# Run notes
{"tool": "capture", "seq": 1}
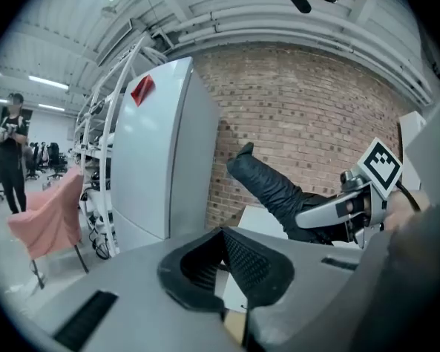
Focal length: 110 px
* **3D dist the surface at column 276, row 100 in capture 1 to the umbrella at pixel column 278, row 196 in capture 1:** 100.0 cm.
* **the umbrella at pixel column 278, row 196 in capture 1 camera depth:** 18.0 cm.
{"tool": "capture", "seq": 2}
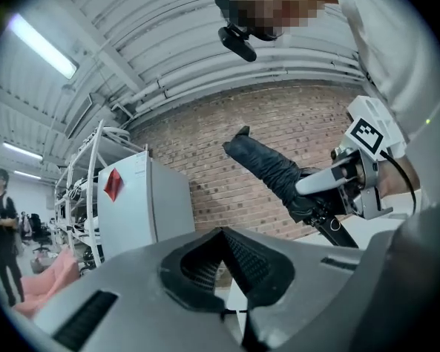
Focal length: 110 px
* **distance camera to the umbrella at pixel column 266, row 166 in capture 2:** 19.8 cm.
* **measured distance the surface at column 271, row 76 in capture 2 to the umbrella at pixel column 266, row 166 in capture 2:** 173.7 cm.
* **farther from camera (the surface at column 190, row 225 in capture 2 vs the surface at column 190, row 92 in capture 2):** The surface at column 190, row 92 in capture 2.
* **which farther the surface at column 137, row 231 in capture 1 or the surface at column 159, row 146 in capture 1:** The surface at column 137, row 231 in capture 1.
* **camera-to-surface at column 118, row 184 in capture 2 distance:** 49.7 cm.
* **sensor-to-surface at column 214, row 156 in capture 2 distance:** 110.0 cm.
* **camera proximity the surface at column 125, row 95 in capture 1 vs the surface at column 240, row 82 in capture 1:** The surface at column 125, row 95 in capture 1.
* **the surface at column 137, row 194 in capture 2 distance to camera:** 47.5 cm.
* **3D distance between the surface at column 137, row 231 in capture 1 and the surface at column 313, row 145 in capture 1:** 135.2 cm.
